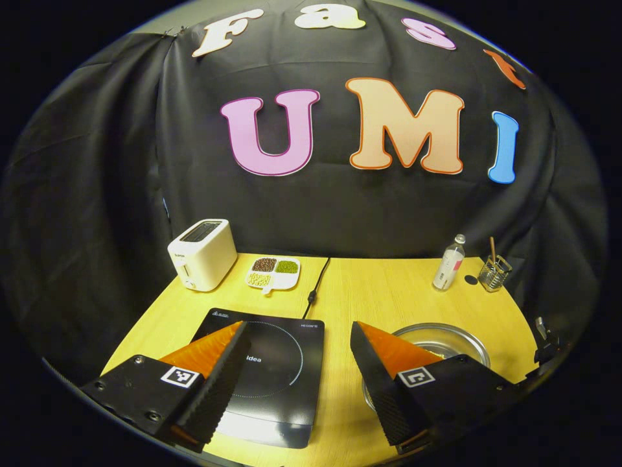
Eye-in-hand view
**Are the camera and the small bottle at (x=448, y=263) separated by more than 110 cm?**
No.

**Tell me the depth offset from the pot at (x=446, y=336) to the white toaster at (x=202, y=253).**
17.7 cm.

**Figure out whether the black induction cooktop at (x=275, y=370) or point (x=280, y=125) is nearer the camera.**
The black induction cooktop at (x=275, y=370).

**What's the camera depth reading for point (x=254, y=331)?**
35.8 cm.

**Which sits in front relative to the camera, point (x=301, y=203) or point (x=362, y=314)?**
Point (x=362, y=314).

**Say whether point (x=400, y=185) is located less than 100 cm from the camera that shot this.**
Yes.

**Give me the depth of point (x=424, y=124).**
43.4 cm.

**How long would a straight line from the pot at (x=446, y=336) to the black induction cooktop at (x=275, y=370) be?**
34.0 cm.

